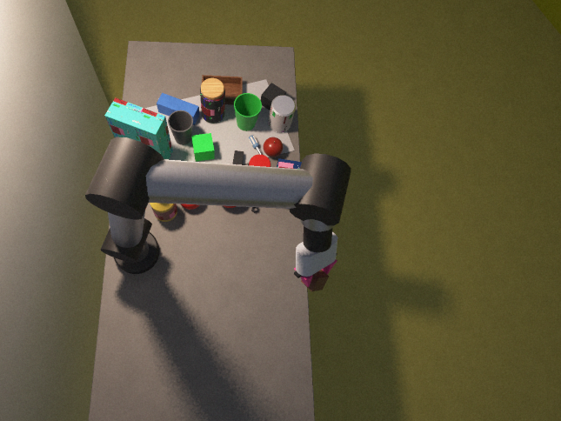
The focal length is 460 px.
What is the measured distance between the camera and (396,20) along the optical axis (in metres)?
2.695

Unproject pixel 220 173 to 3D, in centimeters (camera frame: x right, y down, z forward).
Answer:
(-10.0, -6.1, 75.3)

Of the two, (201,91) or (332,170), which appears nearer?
(332,170)

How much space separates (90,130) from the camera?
164.3 cm

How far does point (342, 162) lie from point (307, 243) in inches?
7.14

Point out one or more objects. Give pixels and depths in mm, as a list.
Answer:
- cup (247, 108): 1431 mm
- cube (203, 147): 1348 mm
- jar (212, 100): 1320 mm
- block (176, 104): 1391 mm

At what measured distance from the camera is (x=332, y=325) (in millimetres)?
2068

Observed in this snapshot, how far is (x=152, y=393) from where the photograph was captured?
3.855 ft

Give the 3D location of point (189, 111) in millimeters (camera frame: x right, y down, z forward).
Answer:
(-281, -303, 1388)

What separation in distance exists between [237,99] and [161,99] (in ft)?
0.785

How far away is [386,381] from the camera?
6.628ft

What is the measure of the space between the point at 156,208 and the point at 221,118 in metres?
0.379

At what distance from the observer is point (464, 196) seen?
93.02 inches

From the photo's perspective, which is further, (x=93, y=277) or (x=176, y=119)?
(x=93, y=277)

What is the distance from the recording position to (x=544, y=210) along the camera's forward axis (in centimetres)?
239.0

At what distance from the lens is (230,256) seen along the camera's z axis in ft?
4.314

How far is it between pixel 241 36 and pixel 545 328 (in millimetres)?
2111

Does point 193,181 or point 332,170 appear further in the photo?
point 332,170
